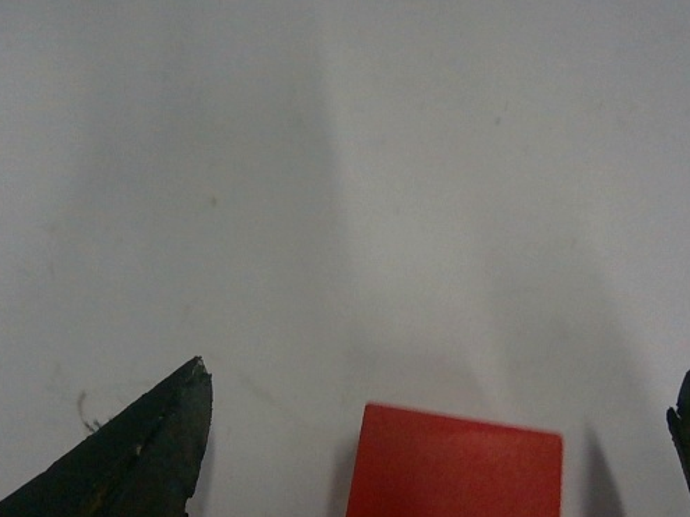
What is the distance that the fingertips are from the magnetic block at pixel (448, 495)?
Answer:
approx. 0.9 inches
